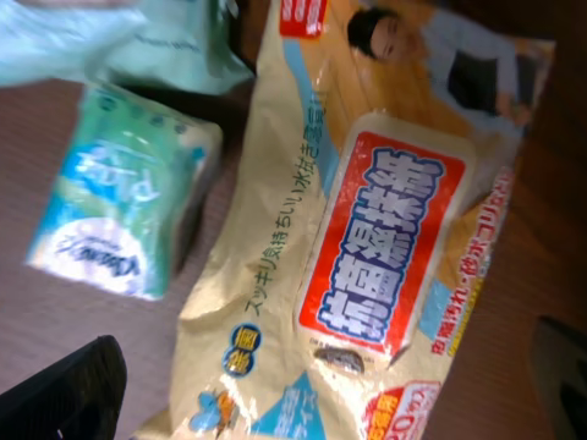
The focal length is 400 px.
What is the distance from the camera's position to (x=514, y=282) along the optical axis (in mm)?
206

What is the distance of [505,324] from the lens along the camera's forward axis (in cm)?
20.9

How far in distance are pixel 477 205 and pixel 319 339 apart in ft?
0.267

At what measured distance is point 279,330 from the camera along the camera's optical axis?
15.6cm

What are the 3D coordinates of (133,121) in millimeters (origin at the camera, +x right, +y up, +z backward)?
(-55, 34, -141)

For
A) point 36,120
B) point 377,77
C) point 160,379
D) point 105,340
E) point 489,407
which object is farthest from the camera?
point 489,407

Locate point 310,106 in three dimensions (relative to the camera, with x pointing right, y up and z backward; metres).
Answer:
(0.006, 0.040, -0.140)

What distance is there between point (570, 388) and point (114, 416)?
9.9cm

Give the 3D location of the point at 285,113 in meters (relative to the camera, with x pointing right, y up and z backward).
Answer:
(-0.003, 0.039, -0.144)

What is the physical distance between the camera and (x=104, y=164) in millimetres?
141

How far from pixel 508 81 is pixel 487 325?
12.9cm

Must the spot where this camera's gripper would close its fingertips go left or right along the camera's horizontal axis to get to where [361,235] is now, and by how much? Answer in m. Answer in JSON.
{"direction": "right", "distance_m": 0.021}

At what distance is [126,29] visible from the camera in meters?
0.135

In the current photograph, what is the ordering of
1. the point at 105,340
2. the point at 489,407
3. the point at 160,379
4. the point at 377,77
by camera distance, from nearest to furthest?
the point at 105,340 → the point at 377,77 → the point at 160,379 → the point at 489,407

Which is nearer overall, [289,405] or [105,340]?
[105,340]

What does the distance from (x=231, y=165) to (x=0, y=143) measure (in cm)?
9.3

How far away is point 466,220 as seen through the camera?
150 mm

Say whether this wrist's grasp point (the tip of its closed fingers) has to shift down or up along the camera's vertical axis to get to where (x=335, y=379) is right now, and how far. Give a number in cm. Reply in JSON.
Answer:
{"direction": "down", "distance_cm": 3.0}

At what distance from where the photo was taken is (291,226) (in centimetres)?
15.3

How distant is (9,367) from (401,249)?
17.9 cm

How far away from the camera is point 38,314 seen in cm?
18.0

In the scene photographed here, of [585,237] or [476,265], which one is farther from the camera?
[585,237]

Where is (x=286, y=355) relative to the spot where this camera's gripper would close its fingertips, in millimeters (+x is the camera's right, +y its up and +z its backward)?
(-8, -19, -62)

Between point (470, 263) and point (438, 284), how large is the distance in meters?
0.015

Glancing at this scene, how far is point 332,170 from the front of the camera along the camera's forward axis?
0.146 m

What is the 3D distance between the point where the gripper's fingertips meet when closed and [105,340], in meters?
0.048

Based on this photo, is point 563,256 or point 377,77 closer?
point 377,77
